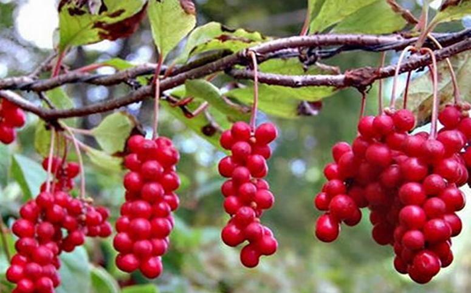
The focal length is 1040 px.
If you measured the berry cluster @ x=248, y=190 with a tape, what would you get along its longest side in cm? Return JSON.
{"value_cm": 4.1}
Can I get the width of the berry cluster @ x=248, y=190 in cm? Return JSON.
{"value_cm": 1.4}
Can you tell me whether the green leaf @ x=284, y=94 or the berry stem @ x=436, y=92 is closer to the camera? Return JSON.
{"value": "berry stem"}
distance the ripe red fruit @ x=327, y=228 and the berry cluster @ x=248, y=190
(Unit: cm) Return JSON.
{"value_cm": 2.9}
